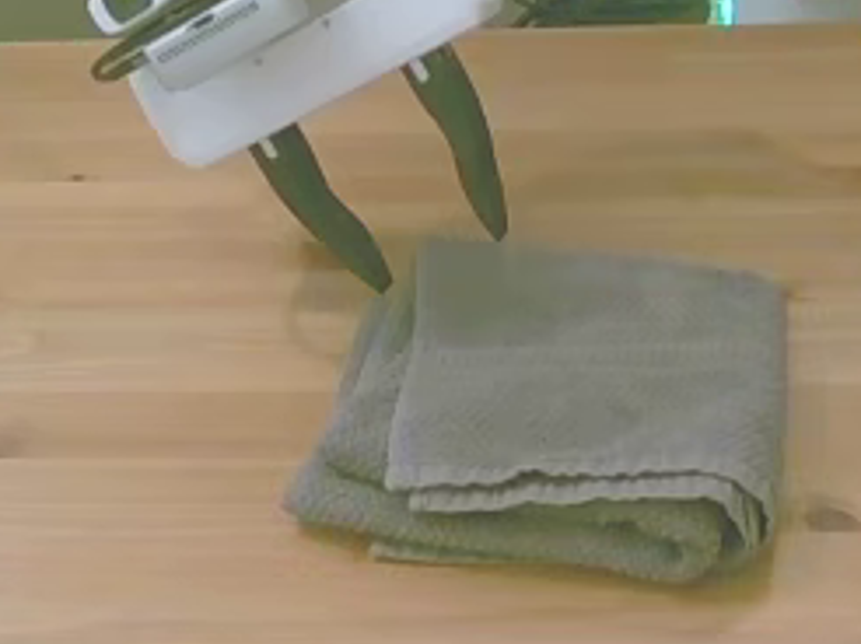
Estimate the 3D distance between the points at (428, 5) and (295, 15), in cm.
7.2
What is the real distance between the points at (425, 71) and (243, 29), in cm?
9.4
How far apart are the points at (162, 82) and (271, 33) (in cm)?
6.9
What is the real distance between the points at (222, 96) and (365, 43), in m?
0.088
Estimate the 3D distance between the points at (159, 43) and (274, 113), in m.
0.066
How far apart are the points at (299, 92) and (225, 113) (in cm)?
4.5
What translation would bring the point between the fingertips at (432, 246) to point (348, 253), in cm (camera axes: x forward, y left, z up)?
0.4, 4.4, -0.4
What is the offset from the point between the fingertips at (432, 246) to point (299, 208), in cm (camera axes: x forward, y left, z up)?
0.1, 6.8, 2.0
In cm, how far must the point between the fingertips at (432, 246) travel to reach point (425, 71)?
10.0
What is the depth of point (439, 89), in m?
0.664
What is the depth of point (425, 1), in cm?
64.1
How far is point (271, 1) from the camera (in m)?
0.667
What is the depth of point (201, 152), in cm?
70.7
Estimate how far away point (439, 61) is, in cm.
65.9
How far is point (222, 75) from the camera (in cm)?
68.6
